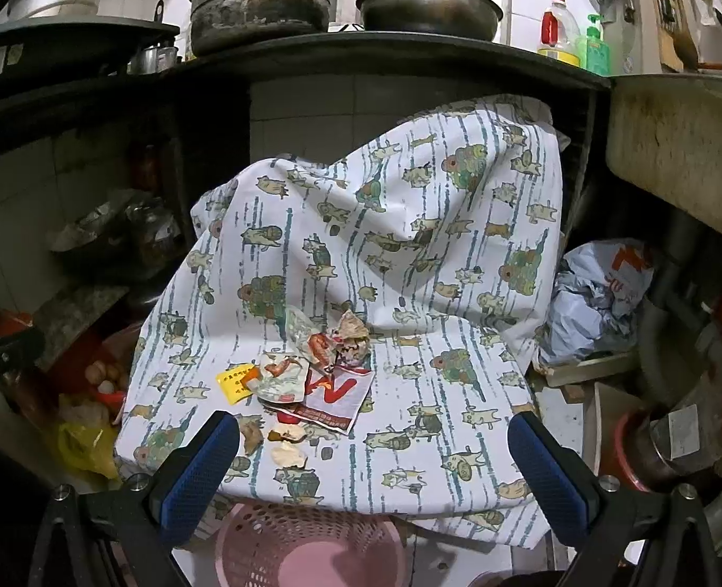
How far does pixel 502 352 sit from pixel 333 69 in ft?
2.234

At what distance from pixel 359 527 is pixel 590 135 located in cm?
76.4

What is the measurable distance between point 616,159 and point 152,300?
3.187ft

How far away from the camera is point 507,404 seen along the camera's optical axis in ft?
1.268

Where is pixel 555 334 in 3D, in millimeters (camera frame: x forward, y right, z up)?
(539, 374, -73)

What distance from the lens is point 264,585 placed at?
1.167 feet

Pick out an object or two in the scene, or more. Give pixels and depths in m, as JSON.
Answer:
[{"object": "printed cloth", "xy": [375, 260], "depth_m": 0.486}]

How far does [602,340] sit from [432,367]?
375 millimetres

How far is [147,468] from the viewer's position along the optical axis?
0.913 ft

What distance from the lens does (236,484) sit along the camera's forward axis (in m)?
0.279

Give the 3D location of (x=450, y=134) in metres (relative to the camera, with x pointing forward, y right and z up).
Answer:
(0.413, 0.125, 0.231)

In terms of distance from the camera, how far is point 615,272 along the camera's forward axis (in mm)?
465

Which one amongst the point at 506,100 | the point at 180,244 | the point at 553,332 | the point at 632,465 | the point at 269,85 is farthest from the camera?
the point at 269,85

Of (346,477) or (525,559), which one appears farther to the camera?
(525,559)

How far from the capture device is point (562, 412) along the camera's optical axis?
0.564m

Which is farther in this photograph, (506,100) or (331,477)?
(506,100)

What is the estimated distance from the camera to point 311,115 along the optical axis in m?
0.749

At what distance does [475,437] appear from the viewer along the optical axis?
34.2 cm
